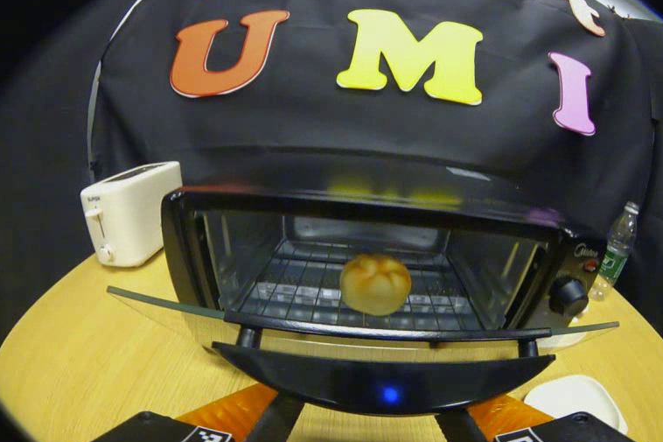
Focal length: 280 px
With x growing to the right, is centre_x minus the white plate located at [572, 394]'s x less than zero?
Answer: yes
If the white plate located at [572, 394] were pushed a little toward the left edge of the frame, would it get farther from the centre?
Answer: no
